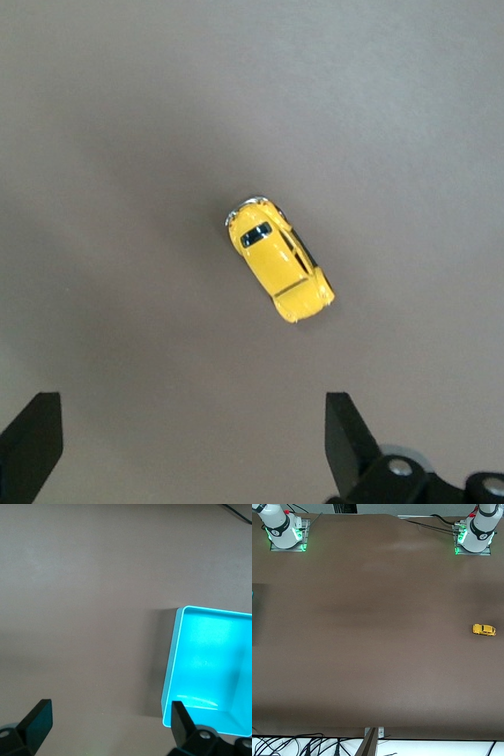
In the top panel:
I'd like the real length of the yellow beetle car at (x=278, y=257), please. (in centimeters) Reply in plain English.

From one end to the other, the yellow beetle car at (x=278, y=257) is roughly 10.6 centimetres.

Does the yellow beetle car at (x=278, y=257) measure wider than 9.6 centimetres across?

No

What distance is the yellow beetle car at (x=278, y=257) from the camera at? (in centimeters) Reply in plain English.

The yellow beetle car at (x=278, y=257) sits 34.0 centimetres from the camera.

